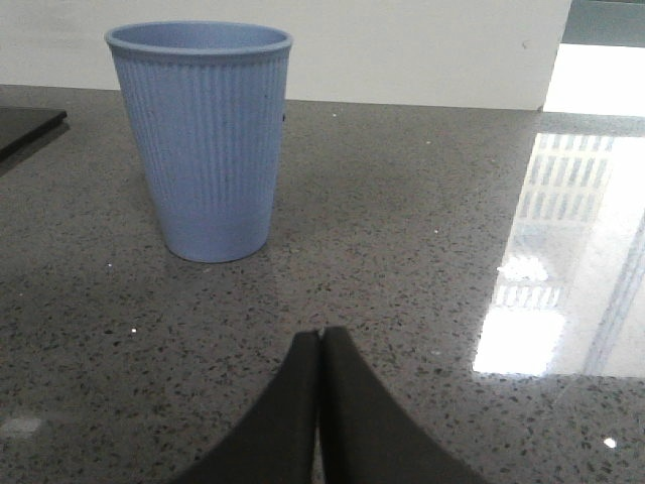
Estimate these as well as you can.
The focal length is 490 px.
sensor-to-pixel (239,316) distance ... 8.7 inches
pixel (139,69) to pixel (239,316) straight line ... 4.4 inches
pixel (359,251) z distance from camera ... 10.8 inches
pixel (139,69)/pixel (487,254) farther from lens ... pixel (487,254)
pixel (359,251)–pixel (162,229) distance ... 4.1 inches
